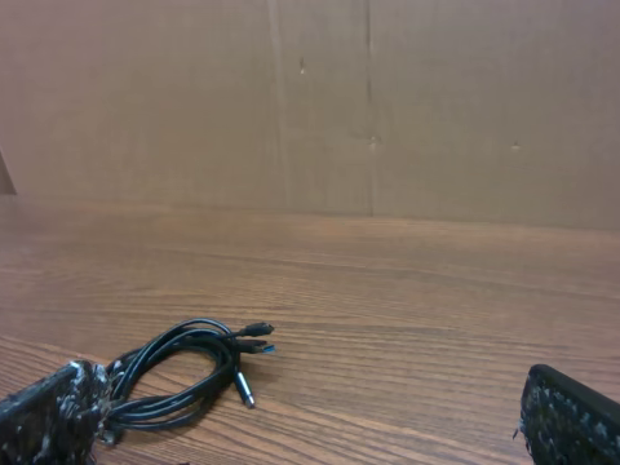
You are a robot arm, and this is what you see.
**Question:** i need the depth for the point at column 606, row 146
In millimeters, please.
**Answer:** 506

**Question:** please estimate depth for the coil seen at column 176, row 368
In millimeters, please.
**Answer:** 382

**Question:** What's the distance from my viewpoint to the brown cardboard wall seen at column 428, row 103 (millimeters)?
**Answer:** 563

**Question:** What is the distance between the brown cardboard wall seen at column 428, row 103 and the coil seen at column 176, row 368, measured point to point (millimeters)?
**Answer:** 448

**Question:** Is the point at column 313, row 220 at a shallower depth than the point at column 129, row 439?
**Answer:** no

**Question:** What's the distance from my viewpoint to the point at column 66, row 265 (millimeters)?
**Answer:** 600

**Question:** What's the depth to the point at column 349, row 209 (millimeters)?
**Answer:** 668

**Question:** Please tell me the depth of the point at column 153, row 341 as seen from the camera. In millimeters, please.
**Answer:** 391

